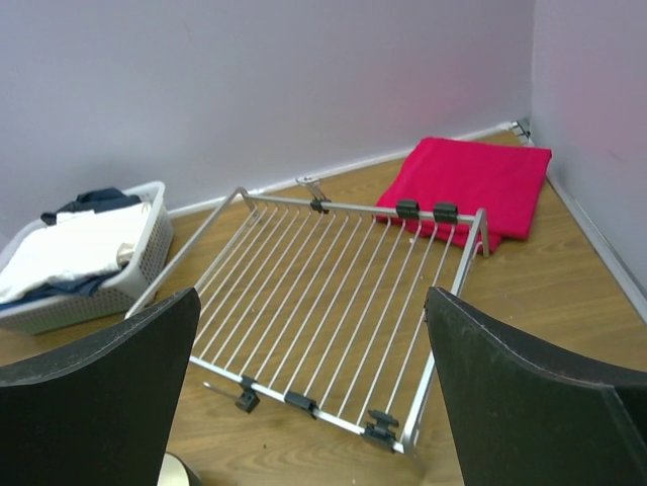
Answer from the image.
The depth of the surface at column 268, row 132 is 76.4 cm.
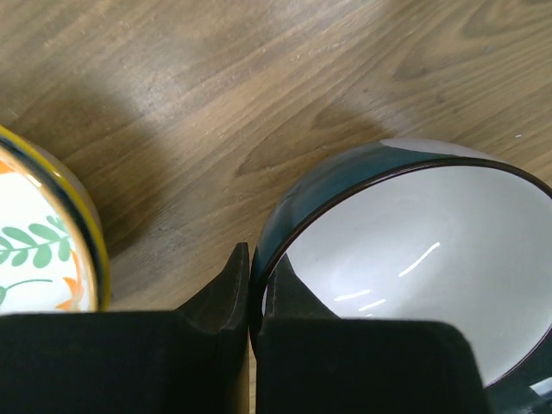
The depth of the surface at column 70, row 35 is 14.6 cm.
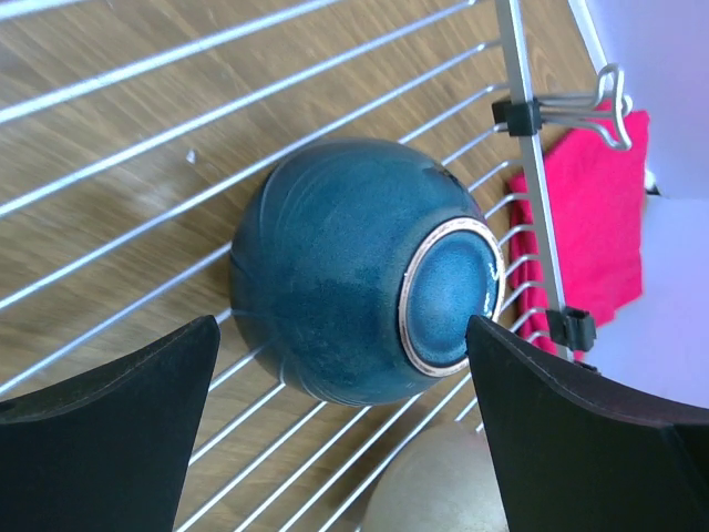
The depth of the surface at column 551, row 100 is 24.2 cm.
